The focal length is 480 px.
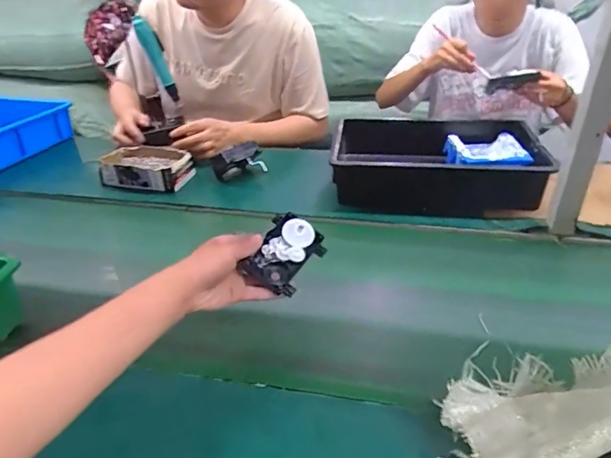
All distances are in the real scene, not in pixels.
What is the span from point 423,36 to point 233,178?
2.378 feet

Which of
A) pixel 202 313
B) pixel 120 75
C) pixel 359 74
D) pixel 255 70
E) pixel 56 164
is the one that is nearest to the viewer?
pixel 202 313

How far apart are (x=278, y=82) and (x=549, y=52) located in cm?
72.8

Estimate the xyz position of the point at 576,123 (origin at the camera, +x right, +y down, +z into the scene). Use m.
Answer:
(0.446, -0.174, 0.791)

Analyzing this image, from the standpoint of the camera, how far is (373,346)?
2.016ft

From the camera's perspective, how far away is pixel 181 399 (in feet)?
1.69

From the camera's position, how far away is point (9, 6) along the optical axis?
6.682ft

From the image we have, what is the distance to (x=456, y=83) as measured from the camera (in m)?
1.41

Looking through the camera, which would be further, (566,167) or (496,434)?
(566,167)

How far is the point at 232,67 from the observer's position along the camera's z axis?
1277 mm

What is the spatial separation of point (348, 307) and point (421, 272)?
5.14 inches

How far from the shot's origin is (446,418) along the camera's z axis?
47.2 cm

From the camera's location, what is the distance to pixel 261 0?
49.01 inches

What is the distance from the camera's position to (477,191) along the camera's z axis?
35.97 inches

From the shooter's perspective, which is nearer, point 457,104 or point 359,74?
point 457,104

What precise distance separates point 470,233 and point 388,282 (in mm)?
192

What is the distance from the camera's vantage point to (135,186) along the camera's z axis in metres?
1.03

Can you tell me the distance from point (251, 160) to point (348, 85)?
0.79 meters

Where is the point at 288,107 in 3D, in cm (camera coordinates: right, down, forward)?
(-4.7, -33.6, 132.5)

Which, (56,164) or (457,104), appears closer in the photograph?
(56,164)

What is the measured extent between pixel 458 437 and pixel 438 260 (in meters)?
0.35

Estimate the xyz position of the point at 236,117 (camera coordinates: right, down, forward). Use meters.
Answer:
(-0.193, -0.314, 1.345)

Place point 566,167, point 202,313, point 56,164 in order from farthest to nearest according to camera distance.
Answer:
point 56,164
point 566,167
point 202,313
